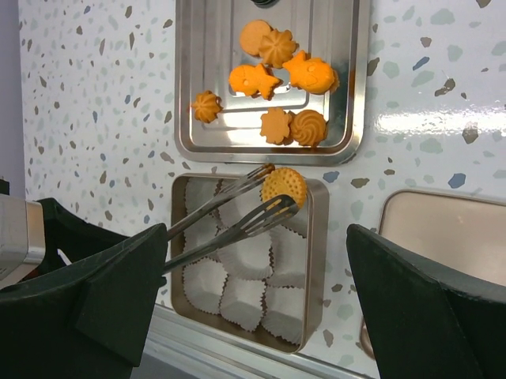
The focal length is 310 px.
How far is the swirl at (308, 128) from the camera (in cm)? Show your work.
Real span ≈ 3.9 cm
Endpoints: (308, 110), (308, 145)
Span in the image = 145 - 110 = 35 px
Depth = focal length * real span / span in the image = 310 * 3.9 / 35 = 34.5 cm
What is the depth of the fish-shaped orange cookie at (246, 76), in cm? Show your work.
Real span ≈ 5.6 cm
Endpoints: (231, 71), (274, 87)
Span in the image = sqrt((274 - 231)^2 + (87 - 71)^2) = 46 px
Depth = focal length * real span / span in the image = 310 * 5.6 / 46 = 37.7 cm
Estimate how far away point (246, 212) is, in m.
0.399
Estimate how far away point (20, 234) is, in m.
0.167
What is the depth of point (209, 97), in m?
0.407
